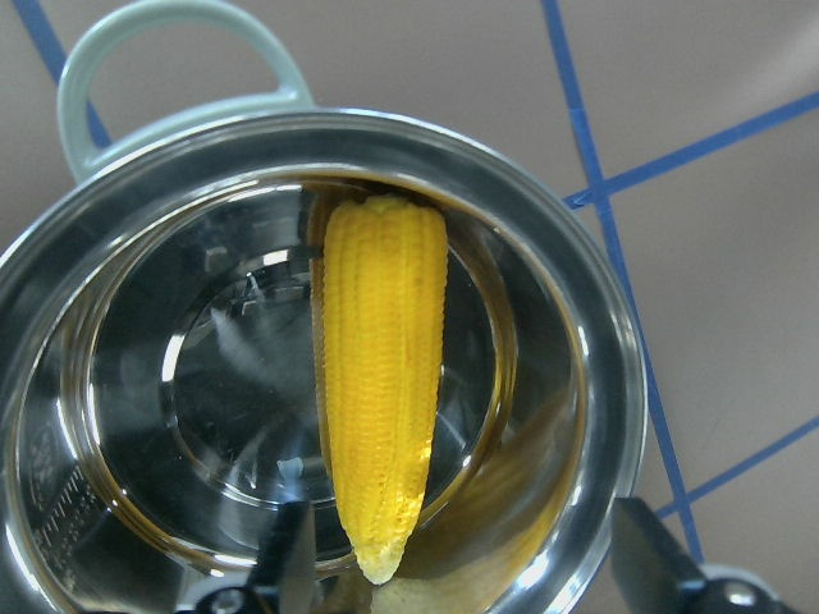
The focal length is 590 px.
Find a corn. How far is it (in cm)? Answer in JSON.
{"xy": [385, 243], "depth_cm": 22.1}
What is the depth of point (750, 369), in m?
0.408
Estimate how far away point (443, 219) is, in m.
0.236
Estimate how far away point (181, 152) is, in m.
0.161
